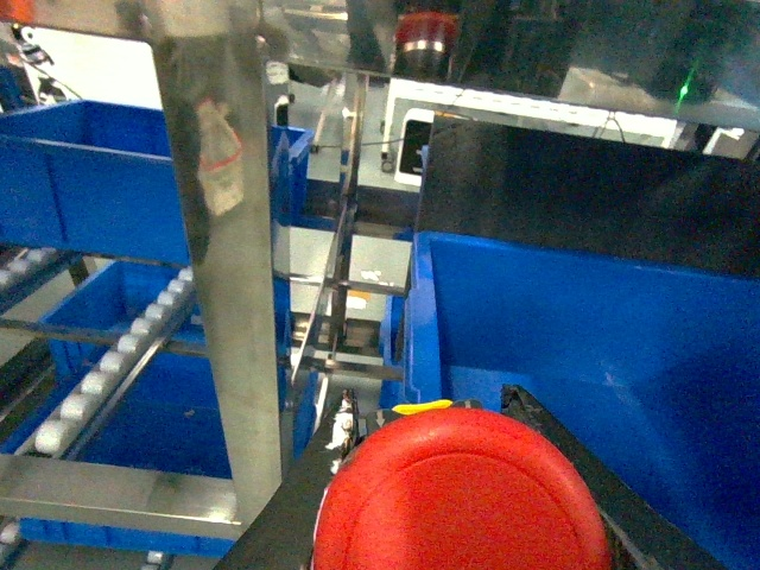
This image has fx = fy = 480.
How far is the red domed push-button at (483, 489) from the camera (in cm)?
6.3
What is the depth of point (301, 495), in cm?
6.4
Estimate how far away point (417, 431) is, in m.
0.07
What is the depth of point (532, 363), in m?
0.57
